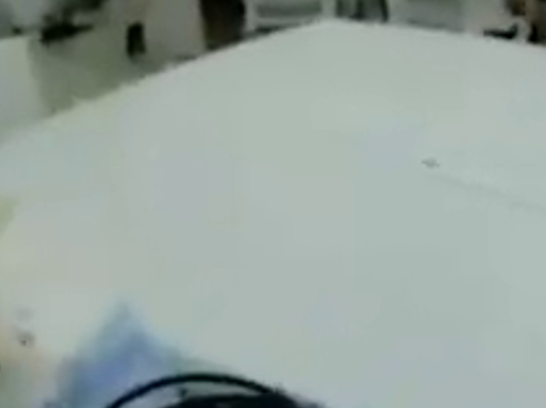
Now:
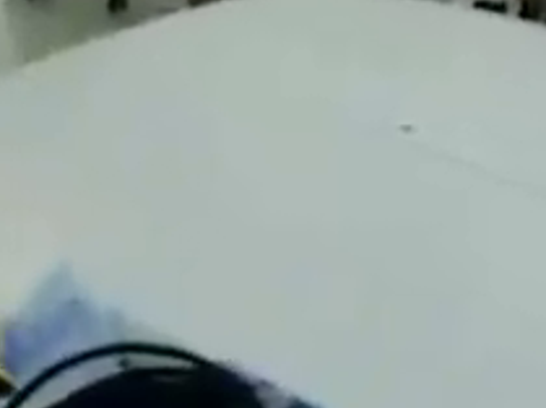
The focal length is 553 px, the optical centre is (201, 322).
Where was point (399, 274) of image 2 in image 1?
[429, 300]
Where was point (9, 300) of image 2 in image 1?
[71, 339]
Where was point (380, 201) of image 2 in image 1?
[408, 233]
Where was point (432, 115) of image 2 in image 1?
[452, 147]
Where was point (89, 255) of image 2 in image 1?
[141, 296]
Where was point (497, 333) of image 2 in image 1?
[522, 349]
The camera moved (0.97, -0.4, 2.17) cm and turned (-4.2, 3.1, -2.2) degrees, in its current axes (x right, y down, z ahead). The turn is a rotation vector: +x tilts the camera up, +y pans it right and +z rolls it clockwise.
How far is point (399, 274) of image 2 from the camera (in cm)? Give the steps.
In image 1: (429, 300)
Lens distortion: too large to triangulate
Depth ≈ 26.2 cm
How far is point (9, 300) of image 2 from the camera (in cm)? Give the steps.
In image 1: (71, 339)
Lens distortion: too large to triangulate
Depth ≈ 28.2 cm
